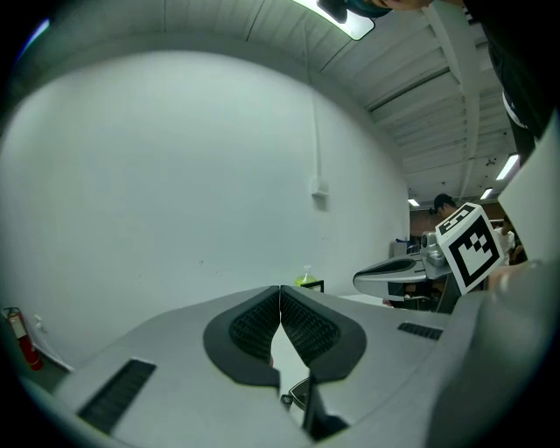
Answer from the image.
**How far is the point at (184,218) from me, looking through this camera? Answer in a sentence.**
Looking through the camera, the point at (184,218) is about 427 millimeters away.

**The bottle — depth? Answer in a sentence.**
Seen from the camera, the bottle lies at a depth of 508 millimeters.

